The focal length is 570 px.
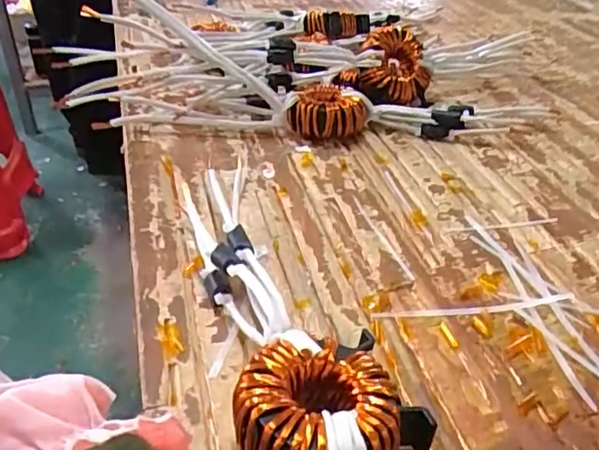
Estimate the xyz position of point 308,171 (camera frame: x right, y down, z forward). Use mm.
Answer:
(10, -54, 582)

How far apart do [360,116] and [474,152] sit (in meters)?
0.130

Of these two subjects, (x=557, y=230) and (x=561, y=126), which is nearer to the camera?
(x=557, y=230)

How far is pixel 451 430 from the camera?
0.354m

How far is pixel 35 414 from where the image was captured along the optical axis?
0.873 feet

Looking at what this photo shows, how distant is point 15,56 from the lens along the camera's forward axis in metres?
1.997

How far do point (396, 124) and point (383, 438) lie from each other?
413mm

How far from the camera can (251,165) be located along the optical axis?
0.589m

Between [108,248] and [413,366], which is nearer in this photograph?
[413,366]

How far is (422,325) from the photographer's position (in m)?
0.420

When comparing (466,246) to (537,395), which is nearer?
(537,395)

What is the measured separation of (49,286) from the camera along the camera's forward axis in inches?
57.30

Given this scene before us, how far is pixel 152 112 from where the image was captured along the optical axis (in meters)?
0.657

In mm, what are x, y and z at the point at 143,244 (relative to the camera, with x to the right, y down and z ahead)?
(-130, 16, 488)

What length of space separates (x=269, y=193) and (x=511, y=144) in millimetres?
280

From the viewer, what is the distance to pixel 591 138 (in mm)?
640

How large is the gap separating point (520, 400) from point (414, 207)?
8.33 inches

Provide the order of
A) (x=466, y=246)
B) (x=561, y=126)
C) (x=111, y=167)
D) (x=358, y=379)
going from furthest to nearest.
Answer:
1. (x=111, y=167)
2. (x=561, y=126)
3. (x=466, y=246)
4. (x=358, y=379)

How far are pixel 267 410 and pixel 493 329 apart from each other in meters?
0.192

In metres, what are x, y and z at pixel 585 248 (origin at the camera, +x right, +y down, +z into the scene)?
(0.247, 0.020, 0.487)

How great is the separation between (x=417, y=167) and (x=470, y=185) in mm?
59

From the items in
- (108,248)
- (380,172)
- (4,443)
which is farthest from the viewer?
(108,248)

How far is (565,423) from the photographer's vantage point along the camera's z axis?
35.4 centimetres
